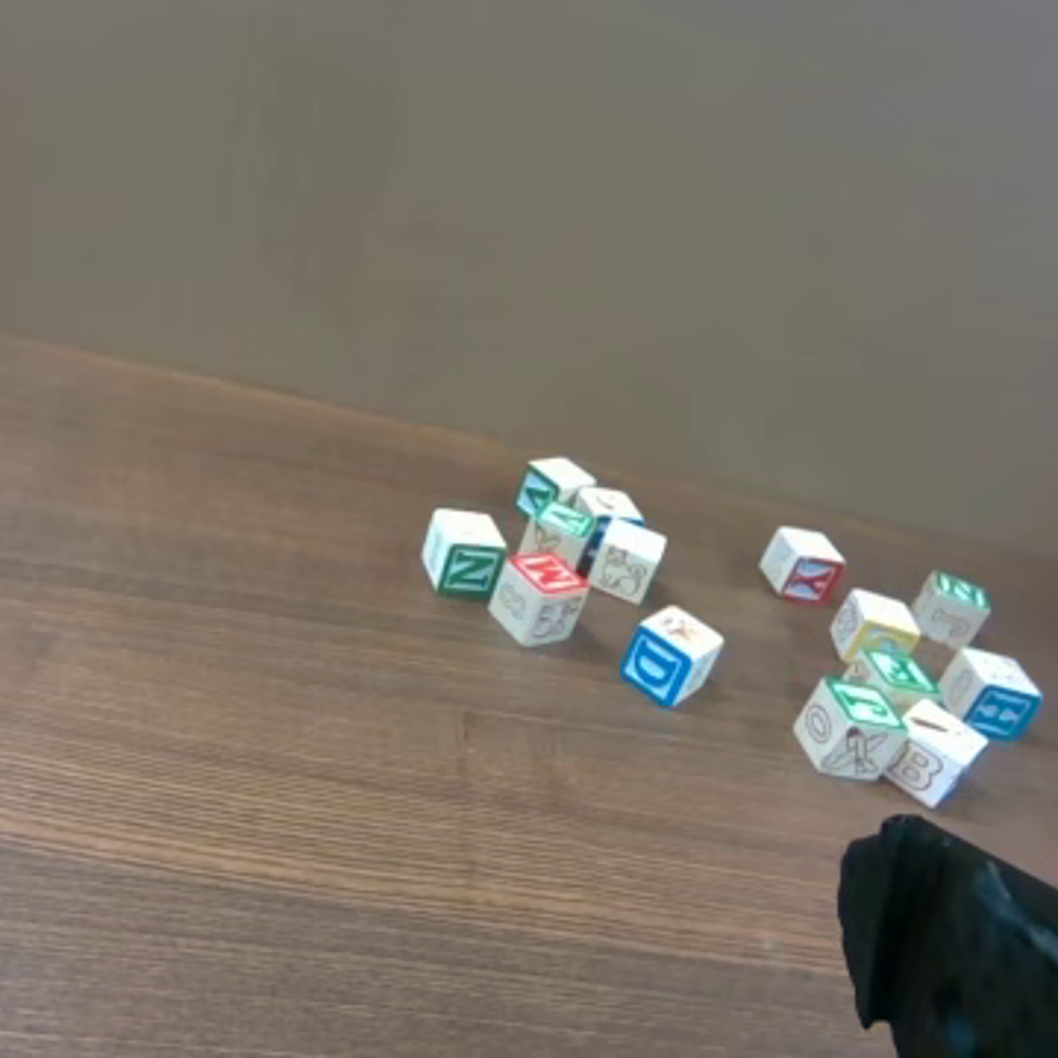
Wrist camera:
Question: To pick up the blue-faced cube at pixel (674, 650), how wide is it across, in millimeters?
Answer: About 35 mm, judging by the image.

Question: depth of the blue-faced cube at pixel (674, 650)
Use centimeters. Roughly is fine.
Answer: Looks like 42 cm.

